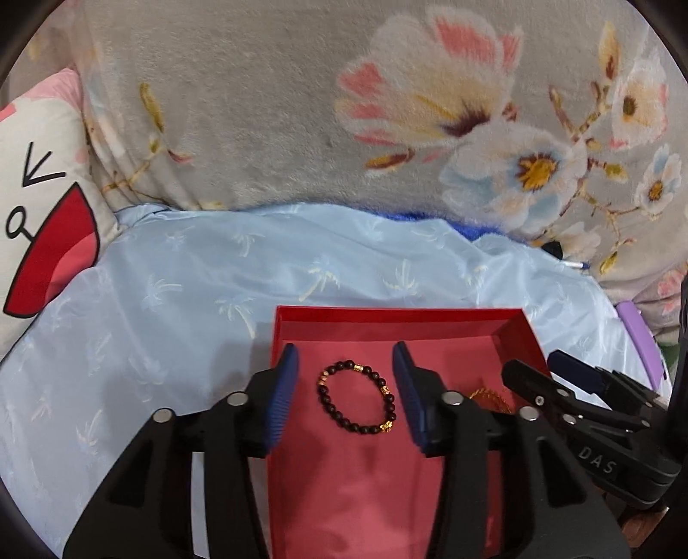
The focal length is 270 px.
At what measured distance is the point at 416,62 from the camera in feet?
0.582

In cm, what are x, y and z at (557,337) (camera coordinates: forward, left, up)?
(25.5, -27.8, -7.6)

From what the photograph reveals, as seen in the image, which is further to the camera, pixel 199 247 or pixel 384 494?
pixel 199 247

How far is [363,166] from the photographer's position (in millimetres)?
287

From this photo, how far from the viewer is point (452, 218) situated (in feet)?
1.133

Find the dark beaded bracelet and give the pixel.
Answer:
[356, 397]

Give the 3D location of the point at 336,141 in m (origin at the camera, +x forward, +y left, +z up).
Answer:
(0.261, 0.008, 0.150)

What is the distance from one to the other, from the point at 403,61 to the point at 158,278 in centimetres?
32.3

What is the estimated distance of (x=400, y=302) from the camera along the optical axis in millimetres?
257

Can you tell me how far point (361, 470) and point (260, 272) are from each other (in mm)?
204

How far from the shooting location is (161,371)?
0.573ft

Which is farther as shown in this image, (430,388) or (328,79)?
(328,79)

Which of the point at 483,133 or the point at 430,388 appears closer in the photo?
the point at 430,388

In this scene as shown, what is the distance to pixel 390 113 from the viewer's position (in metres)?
0.228

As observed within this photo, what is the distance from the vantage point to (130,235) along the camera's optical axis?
0.258 metres

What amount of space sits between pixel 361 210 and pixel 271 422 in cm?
30.6

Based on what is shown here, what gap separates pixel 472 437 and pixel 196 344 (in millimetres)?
218

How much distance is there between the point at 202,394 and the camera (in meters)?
0.174
